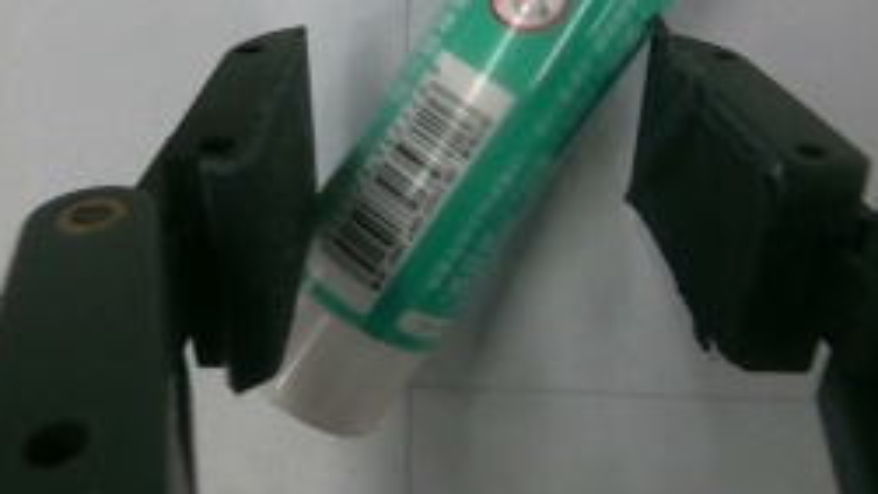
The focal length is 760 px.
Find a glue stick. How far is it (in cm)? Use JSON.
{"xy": [508, 96], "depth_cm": 9.0}
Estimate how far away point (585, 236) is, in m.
0.113
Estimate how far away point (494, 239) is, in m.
0.098
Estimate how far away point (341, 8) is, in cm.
11.7
